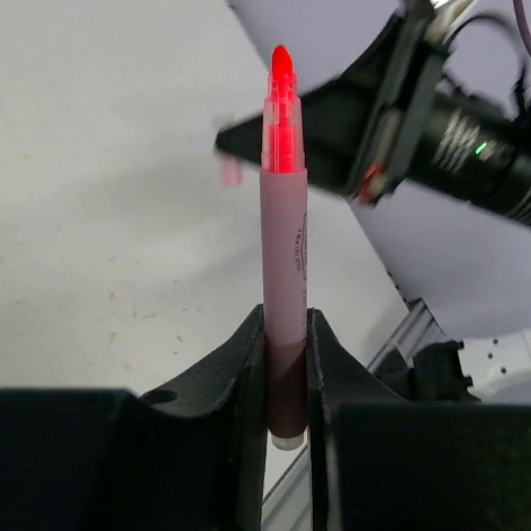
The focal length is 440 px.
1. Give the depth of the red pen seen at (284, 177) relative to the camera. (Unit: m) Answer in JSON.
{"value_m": 0.095}
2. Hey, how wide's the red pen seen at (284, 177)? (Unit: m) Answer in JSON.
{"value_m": 0.010}
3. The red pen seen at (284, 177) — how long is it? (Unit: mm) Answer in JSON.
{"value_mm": 100}
